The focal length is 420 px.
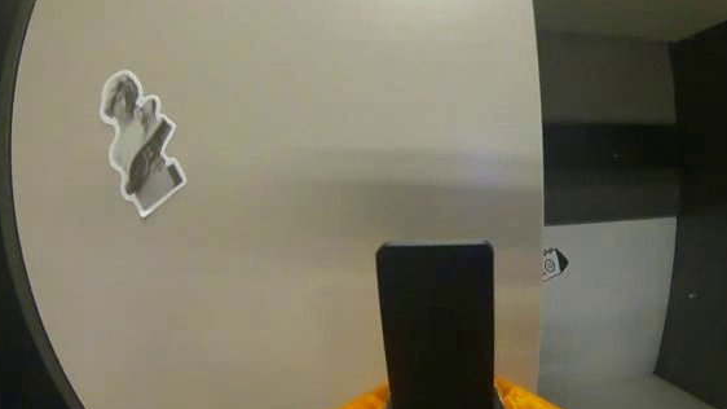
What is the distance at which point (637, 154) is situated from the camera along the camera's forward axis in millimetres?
347

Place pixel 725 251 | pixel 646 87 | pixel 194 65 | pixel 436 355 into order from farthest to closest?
pixel 646 87
pixel 725 251
pixel 194 65
pixel 436 355

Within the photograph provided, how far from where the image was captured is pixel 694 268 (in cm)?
30.9

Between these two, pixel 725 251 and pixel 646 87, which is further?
pixel 646 87

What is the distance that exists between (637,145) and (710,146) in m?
0.081

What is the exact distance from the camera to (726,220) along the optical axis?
257mm

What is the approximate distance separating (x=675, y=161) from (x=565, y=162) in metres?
0.131

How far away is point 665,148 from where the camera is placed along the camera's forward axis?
34.0 centimetres

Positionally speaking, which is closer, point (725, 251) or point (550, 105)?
point (725, 251)

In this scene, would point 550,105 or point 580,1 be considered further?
point 550,105

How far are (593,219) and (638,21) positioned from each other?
0.229m

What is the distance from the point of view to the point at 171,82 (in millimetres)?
133

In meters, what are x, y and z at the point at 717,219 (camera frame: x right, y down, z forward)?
(0.312, 0.016, 0.270)

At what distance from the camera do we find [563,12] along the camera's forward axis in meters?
0.294

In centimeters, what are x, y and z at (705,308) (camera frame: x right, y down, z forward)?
(31.8, 11.7, 28.2)

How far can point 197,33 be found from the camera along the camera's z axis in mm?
130

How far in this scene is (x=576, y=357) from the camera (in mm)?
378

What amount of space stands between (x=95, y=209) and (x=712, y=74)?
1.491ft

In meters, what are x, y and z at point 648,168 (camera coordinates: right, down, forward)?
(0.287, -0.042, 0.346)

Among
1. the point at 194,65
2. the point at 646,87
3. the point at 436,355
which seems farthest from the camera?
the point at 646,87

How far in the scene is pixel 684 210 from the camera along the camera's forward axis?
32.7cm

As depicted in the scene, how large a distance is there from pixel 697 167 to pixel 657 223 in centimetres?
8.3

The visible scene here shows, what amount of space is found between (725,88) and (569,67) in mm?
156
